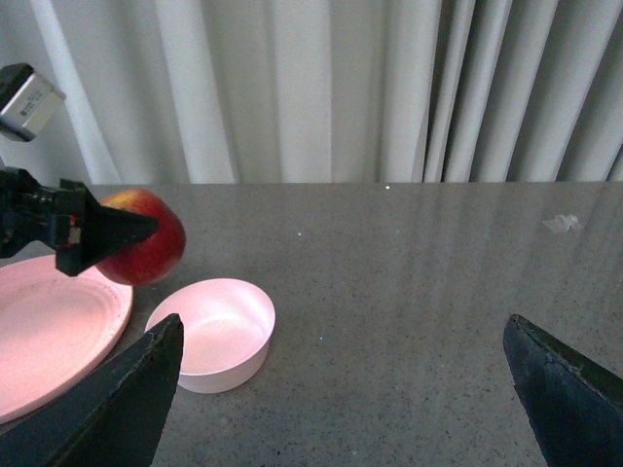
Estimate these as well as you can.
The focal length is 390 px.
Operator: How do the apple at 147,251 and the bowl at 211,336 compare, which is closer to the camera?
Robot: apple
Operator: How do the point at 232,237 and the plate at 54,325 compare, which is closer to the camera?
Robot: plate at 54,325
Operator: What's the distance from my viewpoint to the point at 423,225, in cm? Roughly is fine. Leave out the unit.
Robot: 59
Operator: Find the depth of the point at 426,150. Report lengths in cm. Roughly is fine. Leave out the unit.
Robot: 67
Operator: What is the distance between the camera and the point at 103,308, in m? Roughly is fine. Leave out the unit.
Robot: 0.44
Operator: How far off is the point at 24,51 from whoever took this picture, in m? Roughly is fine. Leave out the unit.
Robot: 0.61
